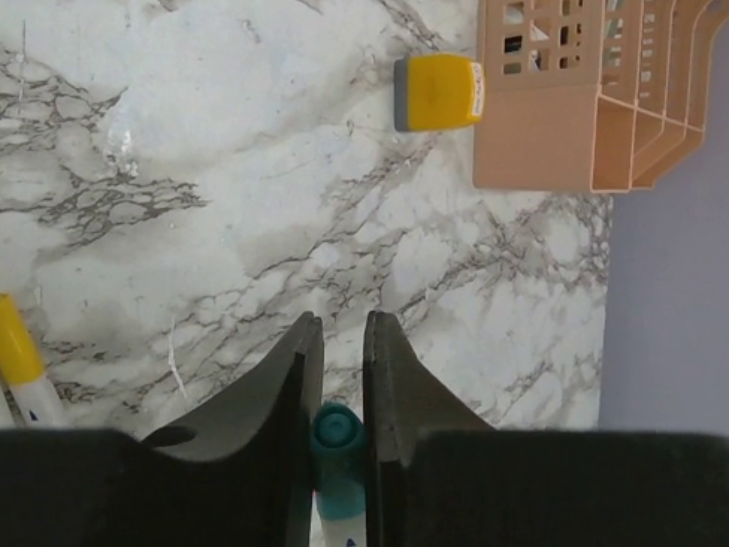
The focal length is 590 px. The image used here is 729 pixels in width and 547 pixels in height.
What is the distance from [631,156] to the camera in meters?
0.429

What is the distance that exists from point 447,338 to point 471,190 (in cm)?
11.0

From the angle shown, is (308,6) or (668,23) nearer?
(308,6)

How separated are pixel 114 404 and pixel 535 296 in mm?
397

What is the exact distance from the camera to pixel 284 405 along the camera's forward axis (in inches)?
3.49

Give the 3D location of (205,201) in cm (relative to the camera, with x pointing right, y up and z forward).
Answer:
(-7.1, 3.2, 26.1)

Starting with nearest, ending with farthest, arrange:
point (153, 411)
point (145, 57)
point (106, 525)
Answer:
point (106, 525)
point (145, 57)
point (153, 411)

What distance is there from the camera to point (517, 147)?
0.404m

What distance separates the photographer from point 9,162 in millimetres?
200

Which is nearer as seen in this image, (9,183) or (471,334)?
(9,183)

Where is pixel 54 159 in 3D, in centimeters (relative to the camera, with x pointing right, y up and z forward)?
(-11.2, 4.1, 21.1)

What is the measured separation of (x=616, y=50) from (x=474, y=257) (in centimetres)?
18.6

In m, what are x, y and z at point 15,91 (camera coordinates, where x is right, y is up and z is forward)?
(-0.119, 0.062, 0.199)

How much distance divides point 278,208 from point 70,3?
12.5 cm

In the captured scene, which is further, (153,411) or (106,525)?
(153,411)

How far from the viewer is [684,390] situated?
0.674 m

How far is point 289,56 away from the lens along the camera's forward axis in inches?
11.26

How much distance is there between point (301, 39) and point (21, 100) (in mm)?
138

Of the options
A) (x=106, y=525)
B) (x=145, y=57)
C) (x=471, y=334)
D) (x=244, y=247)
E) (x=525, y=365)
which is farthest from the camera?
(x=525, y=365)

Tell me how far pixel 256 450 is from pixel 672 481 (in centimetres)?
4.6

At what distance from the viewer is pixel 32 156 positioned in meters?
0.205

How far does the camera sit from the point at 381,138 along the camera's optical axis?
348 millimetres

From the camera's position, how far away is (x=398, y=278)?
0.376 meters
